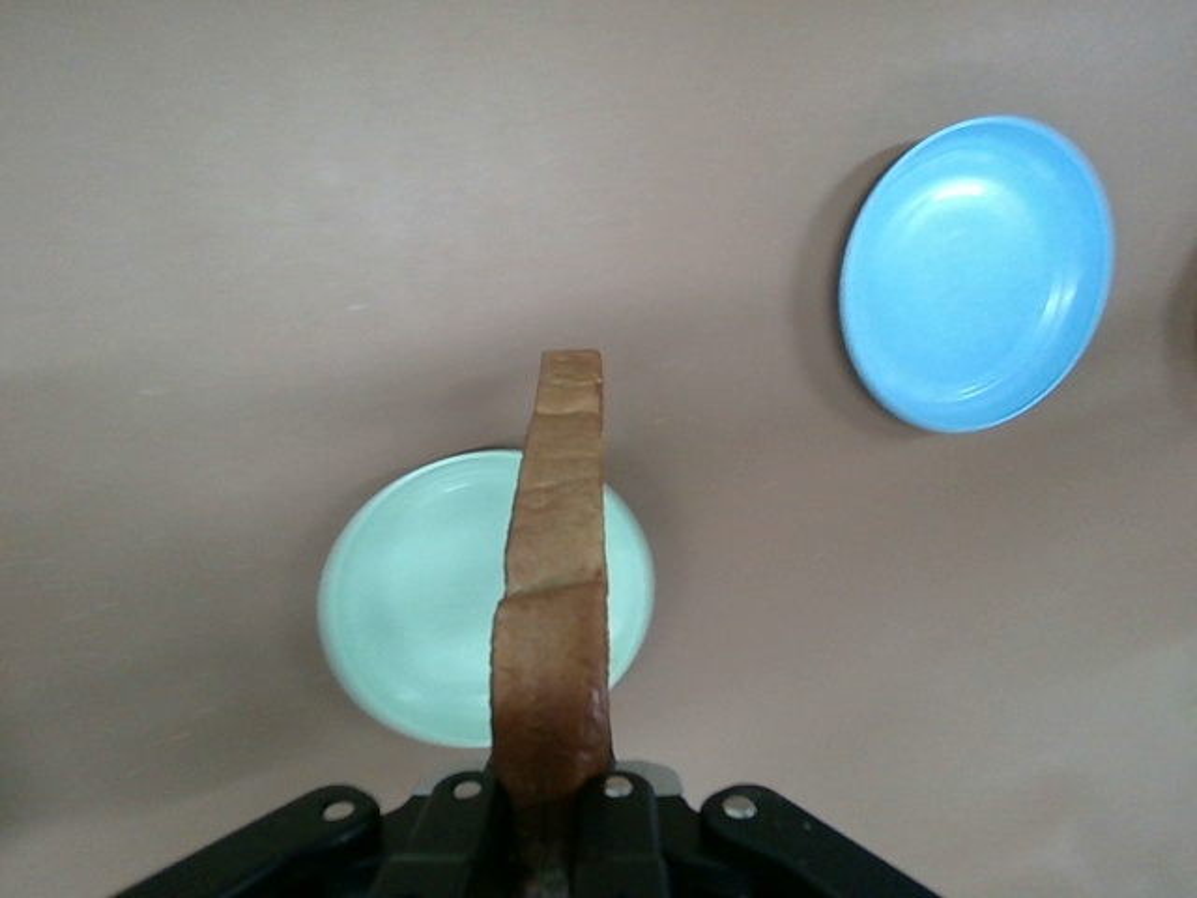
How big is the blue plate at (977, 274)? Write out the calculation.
Physical size ≈ 20.1 cm
Edges: (976, 118), (976, 431)
Size in the image = 431 - 118 = 313 px
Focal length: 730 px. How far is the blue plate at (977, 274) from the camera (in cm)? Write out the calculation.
Distance = focal length · physical size / size in the image = 730 · 20.1 / 313 = 46.9 cm
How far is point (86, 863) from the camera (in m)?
0.464
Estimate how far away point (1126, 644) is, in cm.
61.3
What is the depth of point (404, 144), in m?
0.398
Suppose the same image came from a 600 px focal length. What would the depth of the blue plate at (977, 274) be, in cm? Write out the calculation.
Distance = focal length · physical size / size in the image = 600 · 20.1 / 313 = 38.5 cm
